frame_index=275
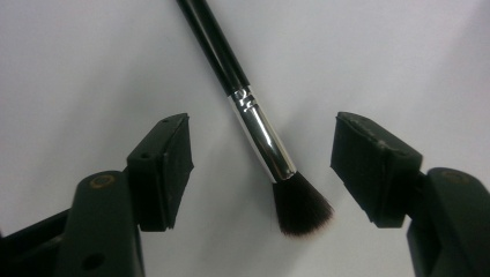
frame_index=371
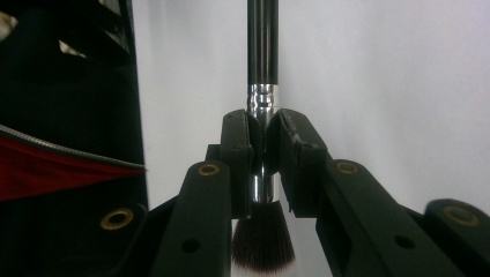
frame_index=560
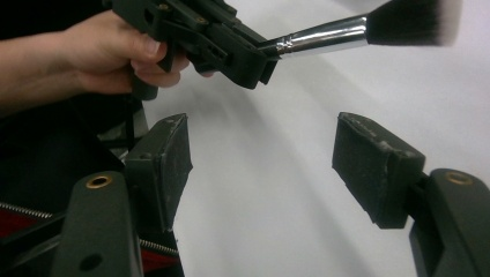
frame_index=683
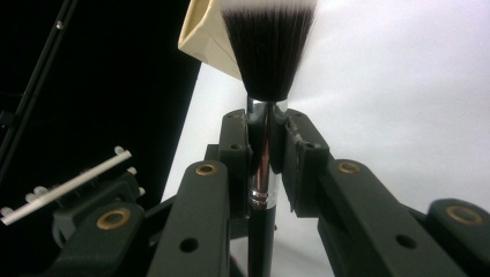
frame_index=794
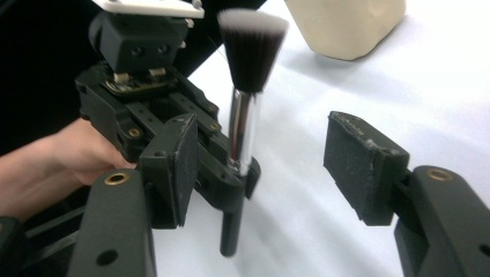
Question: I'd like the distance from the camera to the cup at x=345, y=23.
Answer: 22.2 cm

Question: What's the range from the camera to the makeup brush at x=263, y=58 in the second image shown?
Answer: 10.7 cm

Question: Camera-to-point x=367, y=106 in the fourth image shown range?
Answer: 18.2 cm

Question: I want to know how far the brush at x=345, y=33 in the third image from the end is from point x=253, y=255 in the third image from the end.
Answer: 15.0 cm

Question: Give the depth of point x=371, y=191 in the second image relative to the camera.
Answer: 6.6 cm

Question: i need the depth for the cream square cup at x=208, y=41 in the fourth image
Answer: 23.2 cm

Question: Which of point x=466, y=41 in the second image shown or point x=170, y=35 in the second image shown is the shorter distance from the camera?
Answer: point x=466, y=41 in the second image shown

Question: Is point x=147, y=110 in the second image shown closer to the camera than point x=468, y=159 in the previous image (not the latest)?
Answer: nope

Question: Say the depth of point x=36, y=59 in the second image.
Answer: 22.6 cm

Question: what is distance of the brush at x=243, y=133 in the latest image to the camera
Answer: 11.5 cm

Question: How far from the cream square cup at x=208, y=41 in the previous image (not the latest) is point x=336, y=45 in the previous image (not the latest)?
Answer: 11.7 cm

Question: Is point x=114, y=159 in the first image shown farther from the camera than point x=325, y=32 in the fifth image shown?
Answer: nope

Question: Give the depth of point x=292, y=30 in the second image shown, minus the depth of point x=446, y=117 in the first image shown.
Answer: 5.3 cm

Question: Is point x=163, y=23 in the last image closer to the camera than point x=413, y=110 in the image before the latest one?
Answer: nope

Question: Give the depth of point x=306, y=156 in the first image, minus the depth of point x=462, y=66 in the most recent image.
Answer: -5.9 cm

